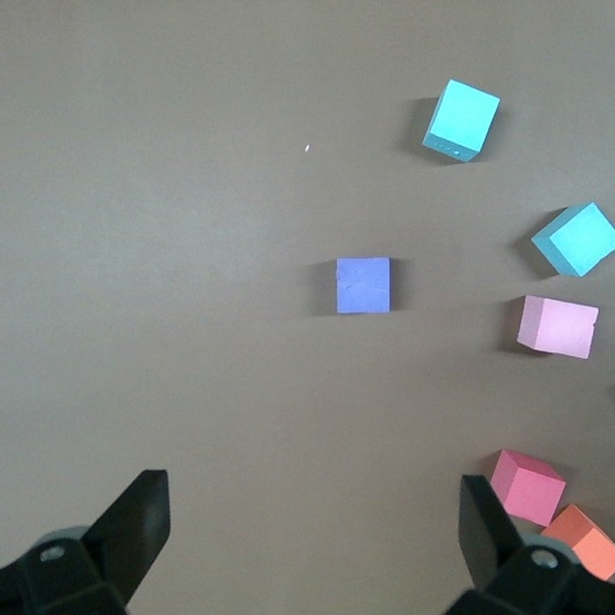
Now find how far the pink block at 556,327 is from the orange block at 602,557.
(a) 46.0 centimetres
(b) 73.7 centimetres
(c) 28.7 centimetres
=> c
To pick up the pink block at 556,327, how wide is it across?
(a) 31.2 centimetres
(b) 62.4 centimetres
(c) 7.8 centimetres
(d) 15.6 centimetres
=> c
